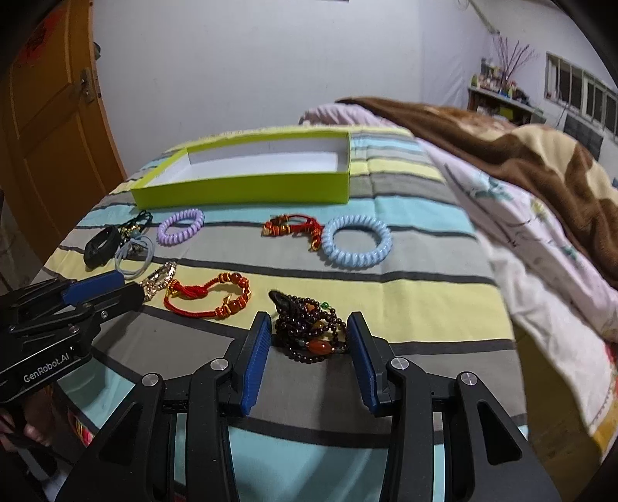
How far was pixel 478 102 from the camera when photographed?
1440 mm

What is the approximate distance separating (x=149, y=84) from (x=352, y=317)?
1.479 metres

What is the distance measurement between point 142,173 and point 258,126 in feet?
3.408

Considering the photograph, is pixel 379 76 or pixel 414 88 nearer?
pixel 379 76

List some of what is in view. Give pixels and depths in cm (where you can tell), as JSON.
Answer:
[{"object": "light blue coil tie", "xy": [357, 246]}, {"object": "dark beaded bracelet", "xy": [309, 328]}, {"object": "orange door", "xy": [46, 128]}, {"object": "red cord bracelet", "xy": [208, 297]}, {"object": "empty lime-green tray", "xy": [247, 189], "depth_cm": 22.2}]

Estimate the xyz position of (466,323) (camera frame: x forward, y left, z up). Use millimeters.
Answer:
(119, -99, -39)

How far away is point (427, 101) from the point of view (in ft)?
4.646

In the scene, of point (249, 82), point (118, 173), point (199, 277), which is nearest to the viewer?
point (199, 277)

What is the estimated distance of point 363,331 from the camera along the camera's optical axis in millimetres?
98

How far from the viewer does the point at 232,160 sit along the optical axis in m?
0.336

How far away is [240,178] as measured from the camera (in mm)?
215

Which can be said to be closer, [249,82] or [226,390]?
[226,390]

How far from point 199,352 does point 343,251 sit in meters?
0.117

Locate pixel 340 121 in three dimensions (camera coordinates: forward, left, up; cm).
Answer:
(59.8, -9.6, 39.8)

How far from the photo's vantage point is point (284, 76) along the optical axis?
1058 mm

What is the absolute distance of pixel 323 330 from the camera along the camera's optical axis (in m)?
0.121

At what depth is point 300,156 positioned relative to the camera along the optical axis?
316 millimetres

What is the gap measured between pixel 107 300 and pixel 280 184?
0.573 ft
